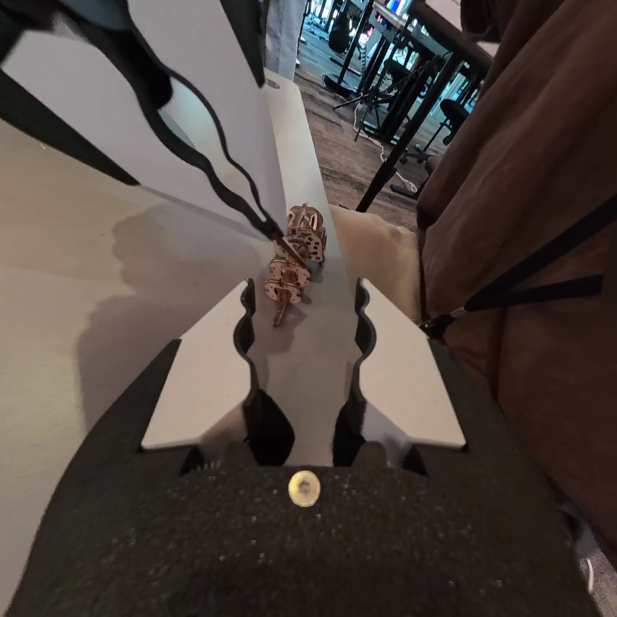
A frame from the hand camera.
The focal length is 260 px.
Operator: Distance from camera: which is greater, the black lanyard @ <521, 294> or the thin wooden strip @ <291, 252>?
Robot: The black lanyard
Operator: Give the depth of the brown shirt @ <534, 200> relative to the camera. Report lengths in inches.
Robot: 9.1 inches
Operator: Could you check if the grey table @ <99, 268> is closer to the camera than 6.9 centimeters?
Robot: No
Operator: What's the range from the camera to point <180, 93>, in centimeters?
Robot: 34.2 centimeters
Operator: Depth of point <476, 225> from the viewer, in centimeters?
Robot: 27.0 centimeters
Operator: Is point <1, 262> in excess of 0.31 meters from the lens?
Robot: No
